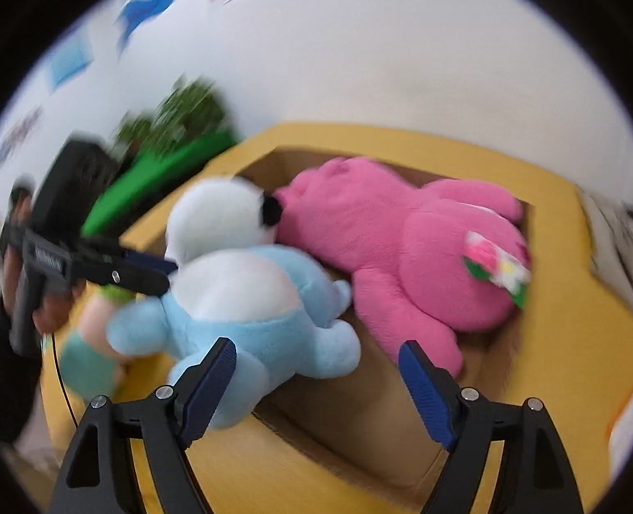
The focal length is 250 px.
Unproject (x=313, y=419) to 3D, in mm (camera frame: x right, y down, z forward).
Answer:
(-3, 170, 225)

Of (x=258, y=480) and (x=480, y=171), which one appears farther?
(x=480, y=171)

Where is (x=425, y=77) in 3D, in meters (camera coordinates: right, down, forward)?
(0.322, -0.539, 0.560)

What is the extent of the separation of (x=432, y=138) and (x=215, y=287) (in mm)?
761

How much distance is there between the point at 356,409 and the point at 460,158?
63.4 centimetres

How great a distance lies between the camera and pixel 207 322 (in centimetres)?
13.9

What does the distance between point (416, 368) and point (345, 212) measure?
0.215 m

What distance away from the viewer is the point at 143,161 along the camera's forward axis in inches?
48.80

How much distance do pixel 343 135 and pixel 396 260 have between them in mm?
624

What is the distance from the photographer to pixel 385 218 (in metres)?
0.274

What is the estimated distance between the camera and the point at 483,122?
54.9cm

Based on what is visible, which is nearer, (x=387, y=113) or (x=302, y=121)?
(x=387, y=113)

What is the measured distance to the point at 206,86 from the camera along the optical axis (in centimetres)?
97.7

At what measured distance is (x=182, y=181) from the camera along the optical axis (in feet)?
3.485

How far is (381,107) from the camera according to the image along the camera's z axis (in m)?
0.715

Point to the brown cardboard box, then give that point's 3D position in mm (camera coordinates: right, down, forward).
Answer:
[356,402], at (42, 152, 230)

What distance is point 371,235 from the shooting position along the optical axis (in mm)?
276

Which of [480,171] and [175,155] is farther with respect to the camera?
[175,155]
